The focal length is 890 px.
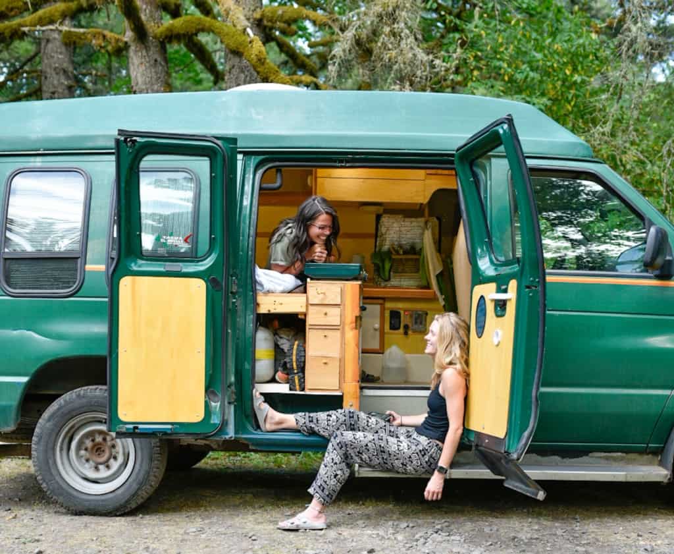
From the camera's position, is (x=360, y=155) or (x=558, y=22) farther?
(x=558, y=22)

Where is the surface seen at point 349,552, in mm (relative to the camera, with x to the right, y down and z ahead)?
(64, 1457, 4715)

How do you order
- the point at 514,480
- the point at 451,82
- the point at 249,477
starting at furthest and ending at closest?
1. the point at 451,82
2. the point at 249,477
3. the point at 514,480

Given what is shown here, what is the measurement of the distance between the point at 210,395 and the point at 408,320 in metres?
2.32

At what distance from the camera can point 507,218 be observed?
5305 millimetres

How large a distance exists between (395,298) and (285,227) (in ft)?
4.40

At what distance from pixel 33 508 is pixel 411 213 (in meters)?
3.74

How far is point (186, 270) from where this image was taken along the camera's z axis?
518 cm

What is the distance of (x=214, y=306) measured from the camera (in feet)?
17.1

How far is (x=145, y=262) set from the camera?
516 centimetres

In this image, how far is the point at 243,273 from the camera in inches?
215

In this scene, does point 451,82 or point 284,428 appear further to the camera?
point 451,82

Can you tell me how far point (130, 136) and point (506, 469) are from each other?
9.07ft

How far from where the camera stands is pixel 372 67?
35.4 ft

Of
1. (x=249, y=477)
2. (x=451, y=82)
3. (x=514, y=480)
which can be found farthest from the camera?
(x=451, y=82)

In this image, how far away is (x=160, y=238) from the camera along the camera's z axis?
5316mm

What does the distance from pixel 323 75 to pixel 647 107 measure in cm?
467

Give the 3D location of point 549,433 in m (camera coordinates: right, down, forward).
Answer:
(1.30, 0.96, 5.45)

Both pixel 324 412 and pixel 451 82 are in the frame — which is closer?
pixel 324 412

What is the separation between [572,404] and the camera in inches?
213

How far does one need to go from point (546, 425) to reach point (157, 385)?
2.35m

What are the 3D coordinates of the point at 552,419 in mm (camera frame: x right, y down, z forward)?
(1313, 870, 5422)

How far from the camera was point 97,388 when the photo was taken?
552 cm
